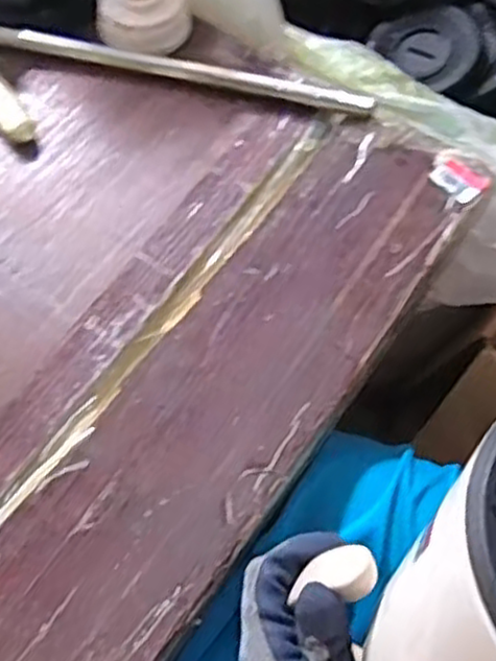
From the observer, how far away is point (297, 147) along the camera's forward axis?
576 mm

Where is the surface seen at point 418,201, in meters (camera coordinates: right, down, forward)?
(0.120, -0.090, 0.549)

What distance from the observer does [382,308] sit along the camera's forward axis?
507 mm

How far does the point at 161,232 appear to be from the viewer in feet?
1.751

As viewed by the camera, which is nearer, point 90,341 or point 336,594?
point 336,594

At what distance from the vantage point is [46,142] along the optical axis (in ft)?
1.863

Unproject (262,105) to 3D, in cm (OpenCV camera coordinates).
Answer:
(1.1, -16.6, 59.0)

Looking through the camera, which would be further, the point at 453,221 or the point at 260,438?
the point at 453,221

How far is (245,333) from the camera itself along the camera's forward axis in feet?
1.626

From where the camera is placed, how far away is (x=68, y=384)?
47.2 cm

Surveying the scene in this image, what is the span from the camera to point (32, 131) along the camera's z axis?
1.848ft

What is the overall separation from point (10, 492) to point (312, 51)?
0.421 m

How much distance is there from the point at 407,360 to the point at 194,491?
1.728ft

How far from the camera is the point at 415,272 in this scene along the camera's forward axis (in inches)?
20.46

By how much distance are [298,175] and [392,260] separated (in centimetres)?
9.7

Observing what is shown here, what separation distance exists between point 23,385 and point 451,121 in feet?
1.242

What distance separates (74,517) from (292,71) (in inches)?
14.89

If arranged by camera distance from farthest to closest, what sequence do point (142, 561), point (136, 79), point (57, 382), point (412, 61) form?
1. point (412, 61)
2. point (136, 79)
3. point (57, 382)
4. point (142, 561)

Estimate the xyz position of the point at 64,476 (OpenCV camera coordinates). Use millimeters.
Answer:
(-107, 86, 444)

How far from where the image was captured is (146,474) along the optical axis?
0.445 m

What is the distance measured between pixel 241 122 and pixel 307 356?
20.0cm

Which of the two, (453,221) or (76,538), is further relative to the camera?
(453,221)

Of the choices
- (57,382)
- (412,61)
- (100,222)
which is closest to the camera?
(57,382)
